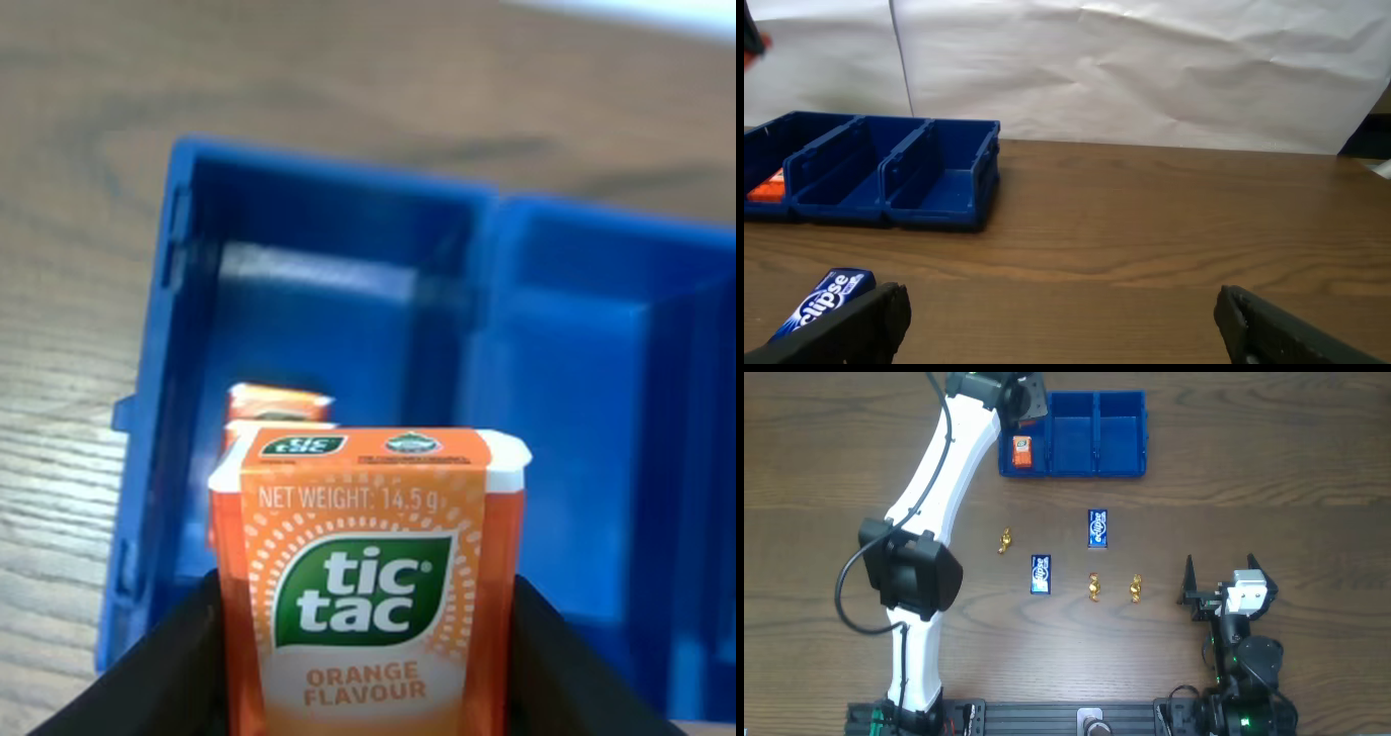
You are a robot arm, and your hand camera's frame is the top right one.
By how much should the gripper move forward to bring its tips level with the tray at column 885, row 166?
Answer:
Approx. 0.211 m.
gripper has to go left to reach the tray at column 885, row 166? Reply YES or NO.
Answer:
YES
